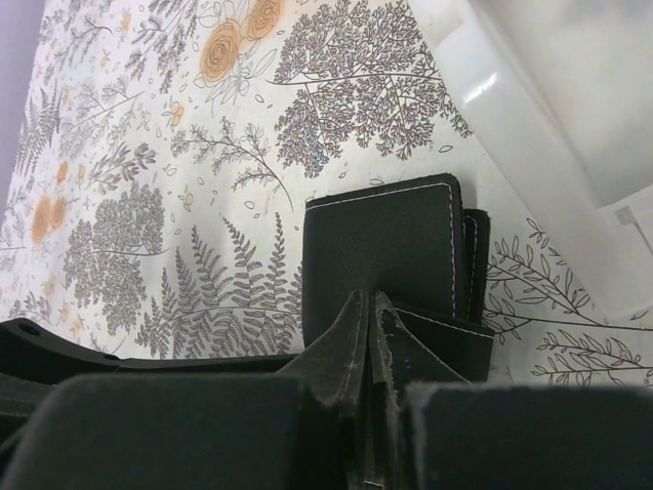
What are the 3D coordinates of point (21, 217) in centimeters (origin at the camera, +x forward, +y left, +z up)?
(48.7, 31.1, 2.8)

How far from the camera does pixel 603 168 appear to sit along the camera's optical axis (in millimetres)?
126

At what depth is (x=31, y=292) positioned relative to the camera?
434 millimetres

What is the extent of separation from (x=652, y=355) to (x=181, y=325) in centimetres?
23.0

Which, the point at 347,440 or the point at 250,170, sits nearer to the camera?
the point at 347,440

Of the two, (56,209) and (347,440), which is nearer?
(347,440)

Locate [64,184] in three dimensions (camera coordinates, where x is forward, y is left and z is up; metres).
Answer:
(0.420, 0.232, 0.054)

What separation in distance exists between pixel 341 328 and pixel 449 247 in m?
0.055

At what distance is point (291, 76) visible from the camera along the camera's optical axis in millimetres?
231

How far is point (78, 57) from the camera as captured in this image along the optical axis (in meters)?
0.443

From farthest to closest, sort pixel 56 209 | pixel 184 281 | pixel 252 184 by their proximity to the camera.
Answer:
pixel 56 209 → pixel 184 281 → pixel 252 184

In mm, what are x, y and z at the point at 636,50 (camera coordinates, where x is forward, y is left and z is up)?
(124, -93, 59)

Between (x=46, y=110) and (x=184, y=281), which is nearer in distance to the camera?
(x=184, y=281)

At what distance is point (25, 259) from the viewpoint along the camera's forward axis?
459 millimetres

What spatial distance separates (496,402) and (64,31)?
57.9cm

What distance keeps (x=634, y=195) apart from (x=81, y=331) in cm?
37.2

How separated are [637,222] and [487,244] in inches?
2.58

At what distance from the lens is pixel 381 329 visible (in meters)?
0.106

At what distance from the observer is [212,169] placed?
266mm

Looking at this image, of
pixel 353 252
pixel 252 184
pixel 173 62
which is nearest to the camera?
pixel 353 252

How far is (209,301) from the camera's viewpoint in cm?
24.9

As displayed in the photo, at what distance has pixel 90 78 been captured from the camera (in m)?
0.415

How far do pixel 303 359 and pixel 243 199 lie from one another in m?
0.165
